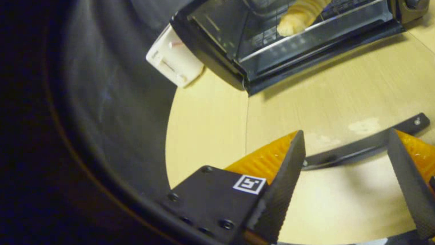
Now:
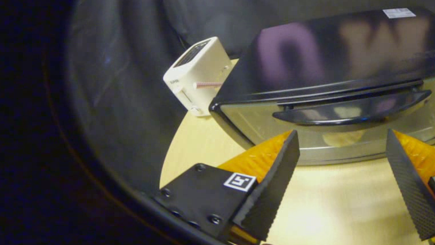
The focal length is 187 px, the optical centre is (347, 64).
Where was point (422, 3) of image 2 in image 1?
out of view
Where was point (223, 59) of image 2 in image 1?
hidden
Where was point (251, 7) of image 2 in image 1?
out of view
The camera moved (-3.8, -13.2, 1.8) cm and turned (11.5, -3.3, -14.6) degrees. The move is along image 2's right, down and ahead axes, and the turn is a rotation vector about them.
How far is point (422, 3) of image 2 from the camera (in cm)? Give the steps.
In image 1: out of view, so can't triangulate
Estimated depth ≈ 59.2 cm
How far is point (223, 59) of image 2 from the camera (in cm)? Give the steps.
In image 1: hidden, so can't triangulate
Estimated depth ≈ 44.4 cm
